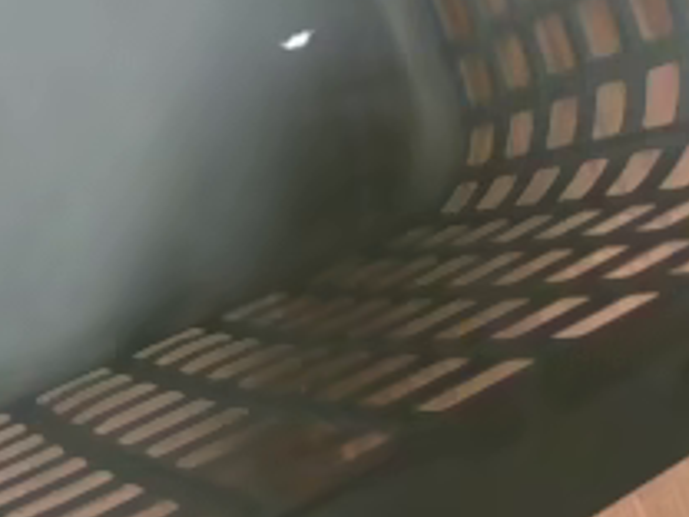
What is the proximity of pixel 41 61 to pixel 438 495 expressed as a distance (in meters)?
0.300

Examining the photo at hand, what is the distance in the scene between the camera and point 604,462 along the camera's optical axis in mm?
177

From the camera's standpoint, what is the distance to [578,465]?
0.572 ft

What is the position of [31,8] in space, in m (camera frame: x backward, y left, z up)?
(-0.411, 0.119, 0.094)

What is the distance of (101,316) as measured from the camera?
1.346 ft

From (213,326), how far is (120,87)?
100 millimetres

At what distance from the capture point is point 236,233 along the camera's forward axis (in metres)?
0.438

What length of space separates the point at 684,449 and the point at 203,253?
0.898 ft

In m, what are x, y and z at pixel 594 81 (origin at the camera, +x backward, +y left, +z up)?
(-0.404, -0.091, 0.064)

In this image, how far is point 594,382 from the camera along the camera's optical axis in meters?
0.184

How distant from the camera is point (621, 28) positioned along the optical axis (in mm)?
385

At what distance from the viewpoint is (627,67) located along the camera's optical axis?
1.274ft

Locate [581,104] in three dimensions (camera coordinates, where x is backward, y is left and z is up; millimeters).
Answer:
(-414, -89, 57)

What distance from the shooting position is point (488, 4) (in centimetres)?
44.3

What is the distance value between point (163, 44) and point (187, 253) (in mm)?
83

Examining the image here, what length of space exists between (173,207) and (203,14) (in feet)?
0.262

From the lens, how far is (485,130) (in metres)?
0.474
